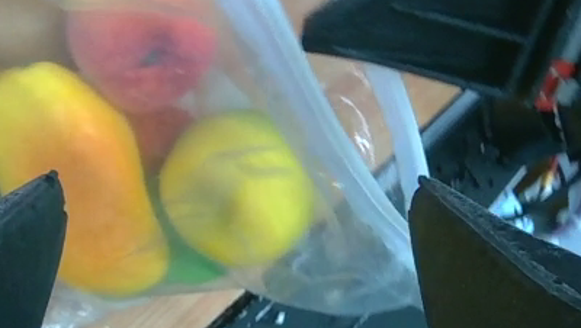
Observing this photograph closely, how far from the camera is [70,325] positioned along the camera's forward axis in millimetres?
344

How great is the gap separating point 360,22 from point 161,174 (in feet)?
0.337

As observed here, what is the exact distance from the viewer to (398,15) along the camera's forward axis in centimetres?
22.7

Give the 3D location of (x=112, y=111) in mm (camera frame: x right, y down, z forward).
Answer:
(-73, -22, 252)

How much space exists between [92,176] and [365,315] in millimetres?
252

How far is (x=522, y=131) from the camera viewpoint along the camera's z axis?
51.8cm

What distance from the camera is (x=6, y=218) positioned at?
10.9 centimetres

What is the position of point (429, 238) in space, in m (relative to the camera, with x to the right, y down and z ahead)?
(0.029, 0.016, 0.139)

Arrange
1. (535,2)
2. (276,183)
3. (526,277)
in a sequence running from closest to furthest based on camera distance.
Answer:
(526,277)
(535,2)
(276,183)

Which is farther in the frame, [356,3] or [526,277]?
[356,3]

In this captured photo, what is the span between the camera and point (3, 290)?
10.8 centimetres

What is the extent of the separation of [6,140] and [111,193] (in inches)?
1.91

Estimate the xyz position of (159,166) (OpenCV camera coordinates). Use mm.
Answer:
(-55, 1, 260)

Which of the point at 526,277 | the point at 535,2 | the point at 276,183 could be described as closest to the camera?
the point at 526,277

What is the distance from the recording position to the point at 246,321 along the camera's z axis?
0.404 m

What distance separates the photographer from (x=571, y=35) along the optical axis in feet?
0.704

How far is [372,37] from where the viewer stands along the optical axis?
0.767 ft

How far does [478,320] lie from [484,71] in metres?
0.146

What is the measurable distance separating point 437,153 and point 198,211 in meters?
0.292

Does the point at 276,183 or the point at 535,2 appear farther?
the point at 276,183

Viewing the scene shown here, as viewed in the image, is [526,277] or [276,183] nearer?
[526,277]

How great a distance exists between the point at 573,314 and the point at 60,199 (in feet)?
0.350

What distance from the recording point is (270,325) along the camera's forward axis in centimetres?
41.1
